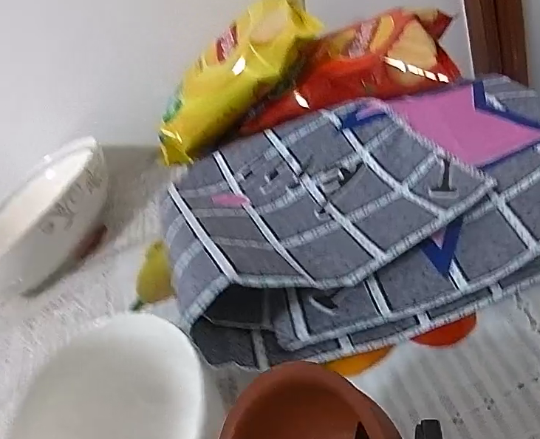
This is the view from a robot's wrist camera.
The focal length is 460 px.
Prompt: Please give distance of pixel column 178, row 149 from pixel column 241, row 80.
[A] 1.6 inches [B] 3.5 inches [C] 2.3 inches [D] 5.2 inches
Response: [B] 3.5 inches

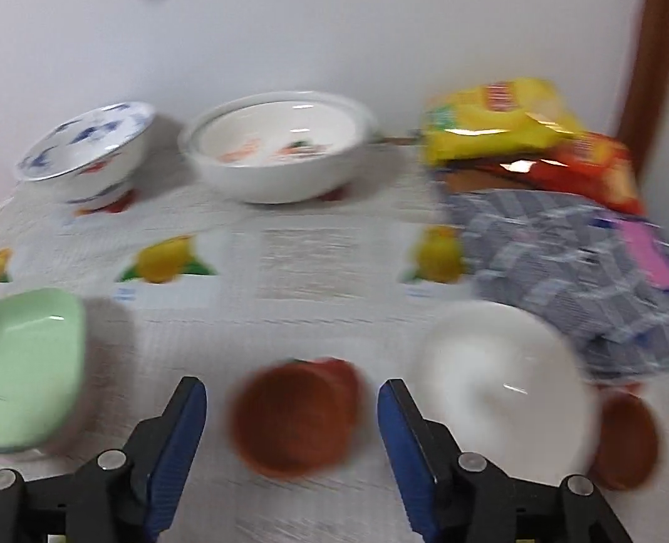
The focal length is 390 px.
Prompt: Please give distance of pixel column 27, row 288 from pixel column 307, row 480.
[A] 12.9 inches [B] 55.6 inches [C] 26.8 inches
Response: [A] 12.9 inches

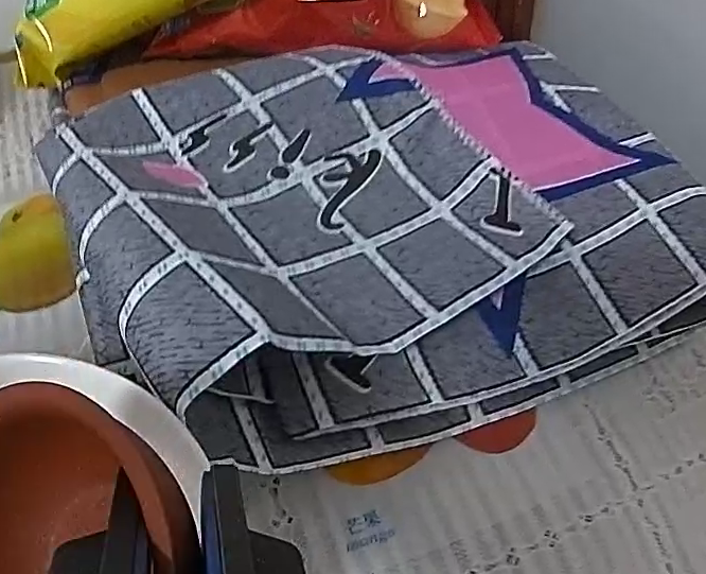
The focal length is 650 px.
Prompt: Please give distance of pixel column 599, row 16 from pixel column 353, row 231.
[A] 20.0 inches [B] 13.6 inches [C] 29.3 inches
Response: [B] 13.6 inches

